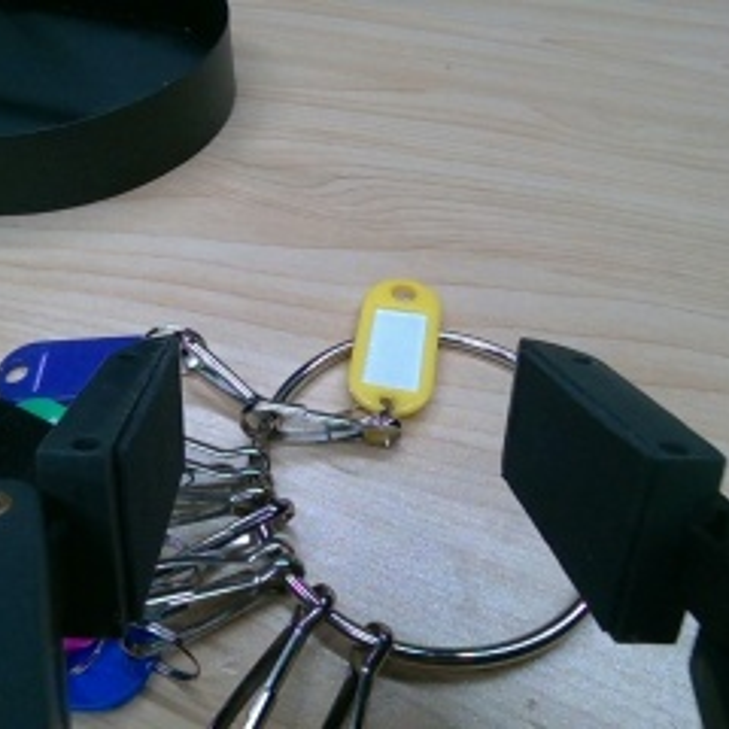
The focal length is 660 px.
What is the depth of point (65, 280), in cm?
20.3
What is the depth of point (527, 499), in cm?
9.8
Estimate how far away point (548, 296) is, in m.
0.20
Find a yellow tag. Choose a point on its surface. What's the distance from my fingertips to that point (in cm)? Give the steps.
Where the fingertips would meet: pixel (342, 402), depth ≈ 11.2 cm
Yellow tag: pixel (396, 335), depth ≈ 17.5 cm
Ahead = object depth - fingertip depth = 17.5 - 11.2 = 6.3 cm
Right of the fingertips ≈ 1.9 cm
Down from the fingertips ≈ -1.4 cm
Total distance = sqrt(ahead^2 + right^2 + down^2) = sqrt(6.3^2 + 1.9^2 + (-1.4)^2) = 6.7 cm
